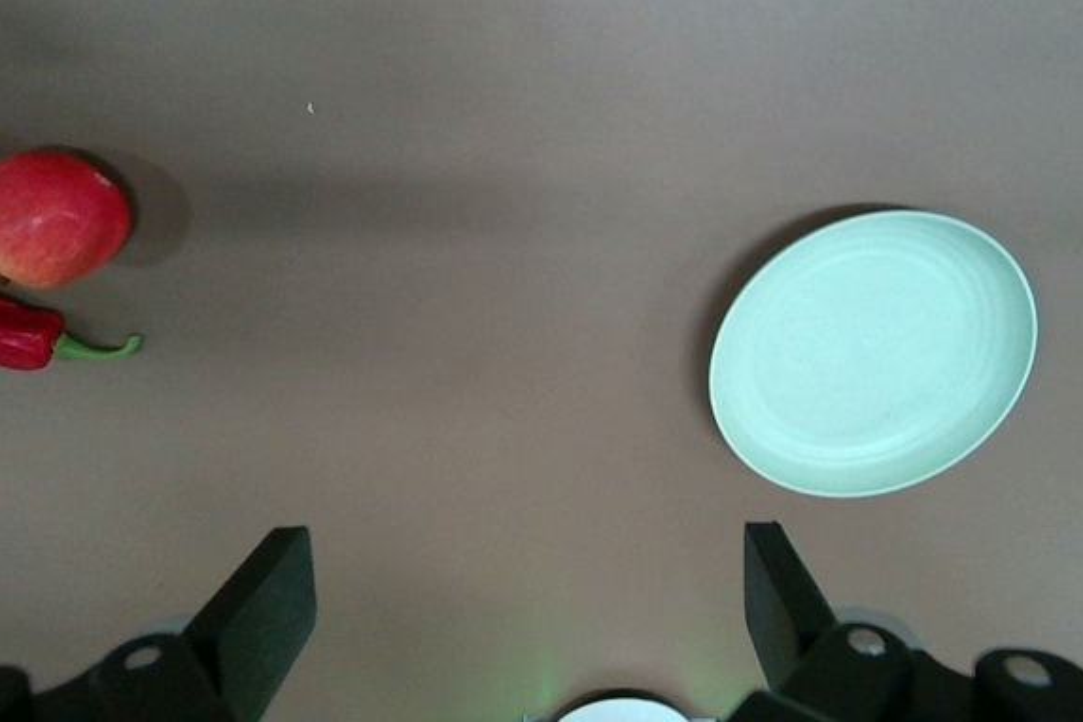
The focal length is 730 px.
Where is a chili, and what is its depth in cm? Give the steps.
Location: (16, 331)
Edges: (41, 368), (55, 313)
Apparent size = √((55 - 41)² + (368 - 313)²) = 57 px
True size ≈ 3.7 cm
Distance from the camera = focal length × true size / apparent size = 730 × 3.7 / 57 = 47.4 cm
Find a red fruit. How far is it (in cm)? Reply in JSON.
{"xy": [44, 216], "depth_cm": 40.0}
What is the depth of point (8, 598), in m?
0.592
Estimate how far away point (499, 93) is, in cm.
44.2
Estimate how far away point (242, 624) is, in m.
0.118
